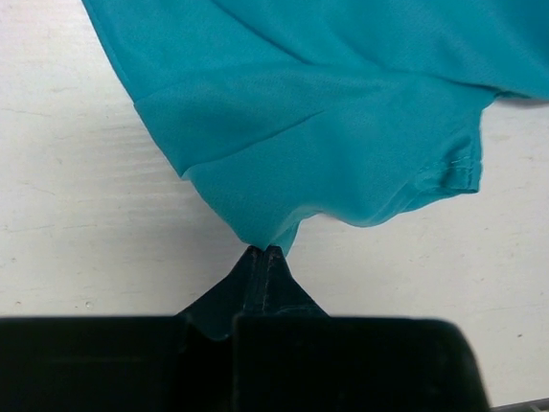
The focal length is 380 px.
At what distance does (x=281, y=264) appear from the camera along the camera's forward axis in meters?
0.119

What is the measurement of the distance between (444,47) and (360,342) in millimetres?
179

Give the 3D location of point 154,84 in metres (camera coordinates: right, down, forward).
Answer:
(-0.052, -0.053, 0.164)

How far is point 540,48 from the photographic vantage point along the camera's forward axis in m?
0.177

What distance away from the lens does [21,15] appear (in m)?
0.152

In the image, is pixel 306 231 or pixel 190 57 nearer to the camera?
pixel 190 57

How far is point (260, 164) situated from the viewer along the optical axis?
0.574ft

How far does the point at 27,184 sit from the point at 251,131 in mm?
107

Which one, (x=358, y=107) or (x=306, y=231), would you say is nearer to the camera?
(x=358, y=107)

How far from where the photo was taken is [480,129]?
20.0 cm

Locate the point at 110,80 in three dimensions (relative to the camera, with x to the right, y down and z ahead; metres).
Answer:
(-0.072, -0.055, 0.165)

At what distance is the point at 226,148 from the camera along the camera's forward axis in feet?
0.576

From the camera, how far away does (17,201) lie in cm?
17.6

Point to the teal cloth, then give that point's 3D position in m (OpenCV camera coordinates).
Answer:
[305,141], at (0.014, -0.030, 0.176)

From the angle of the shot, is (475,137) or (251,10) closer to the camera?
(251,10)

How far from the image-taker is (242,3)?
159mm

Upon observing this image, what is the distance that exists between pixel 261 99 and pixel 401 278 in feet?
0.447
